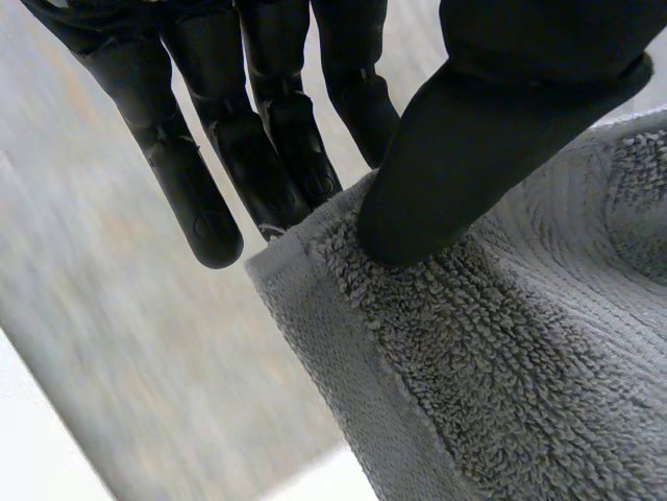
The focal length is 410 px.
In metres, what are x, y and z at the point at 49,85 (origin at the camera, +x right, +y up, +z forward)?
(-0.365, 0.216, 0.519)

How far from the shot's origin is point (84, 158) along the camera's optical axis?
1.719ft

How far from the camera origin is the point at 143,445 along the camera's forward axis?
535 millimetres

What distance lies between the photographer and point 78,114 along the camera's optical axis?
523 mm

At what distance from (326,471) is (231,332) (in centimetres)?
22.5

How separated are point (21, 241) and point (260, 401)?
1.210 ft

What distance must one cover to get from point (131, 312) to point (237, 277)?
0.468ft

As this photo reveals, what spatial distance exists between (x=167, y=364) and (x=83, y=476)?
155 millimetres

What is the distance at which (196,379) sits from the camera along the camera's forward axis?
1.787 ft

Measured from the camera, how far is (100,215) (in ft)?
1.729

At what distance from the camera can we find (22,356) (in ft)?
1.668

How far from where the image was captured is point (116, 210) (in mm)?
529

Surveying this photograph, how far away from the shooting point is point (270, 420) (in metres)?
0.560

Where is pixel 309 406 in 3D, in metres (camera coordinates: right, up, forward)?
(-0.035, -0.212, 0.567)

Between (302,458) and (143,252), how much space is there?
1.165 ft

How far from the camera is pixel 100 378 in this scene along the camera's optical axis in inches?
20.75

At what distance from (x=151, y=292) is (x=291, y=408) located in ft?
0.803

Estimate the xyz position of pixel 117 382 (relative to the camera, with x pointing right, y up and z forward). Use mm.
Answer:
(-284, -168, 530)
